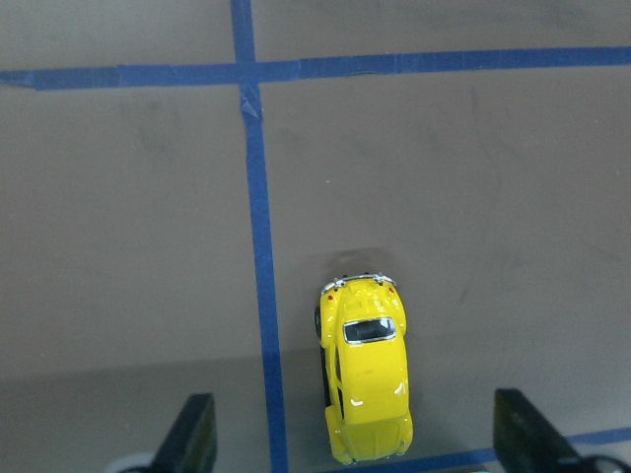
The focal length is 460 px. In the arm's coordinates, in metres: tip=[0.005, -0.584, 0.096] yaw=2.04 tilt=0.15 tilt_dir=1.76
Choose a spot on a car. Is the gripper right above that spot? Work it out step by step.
Car: at (360, 312)
Spot straight below the gripper: (318, 326)
Error right in the picture ~ 0.021 m
Error up in the picture ~ 0.008 m
Picture right, in the arm's axes = (cos(yaw), sin(yaw)) = (cos(2.04), sin(2.04)) = (-0.452, 0.892)
Picture up, in the arm's axes = (-sin(yaw), cos(yaw)) = (-0.892, -0.452)
Move = error right * picture right + error up * picture up = 0.021 * (-0.452, 0.892) + 0.008 * (-0.892, -0.452) = (-0.017, 0.015) m
New position = tip + move = (0.005, -0.584) + (-0.017, 0.015) = (-0.012, -0.569) m
Distance to move = sqrt((-0.017)**2 + 0.015**2) = 0.023 m
Lined up (within 0.02 m)? 0.023 >= 0.02, so no
